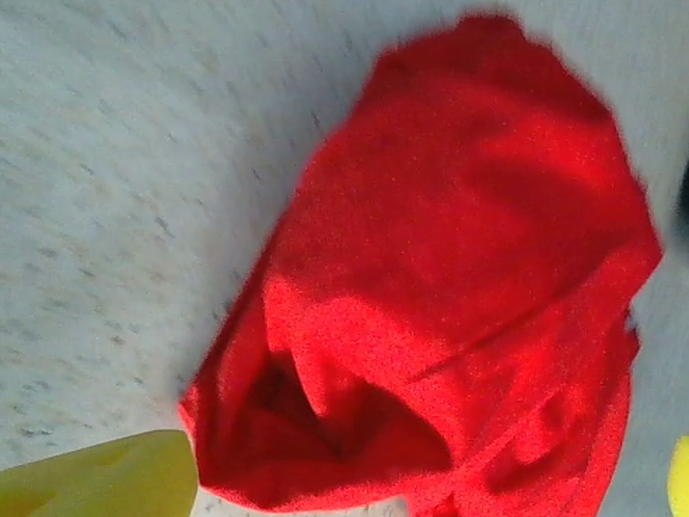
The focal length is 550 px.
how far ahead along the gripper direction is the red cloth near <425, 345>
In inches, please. 2.9
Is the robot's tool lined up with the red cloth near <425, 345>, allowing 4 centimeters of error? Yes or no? Yes
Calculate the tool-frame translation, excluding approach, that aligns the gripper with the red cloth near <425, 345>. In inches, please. left: 0.1 and down: 1.2
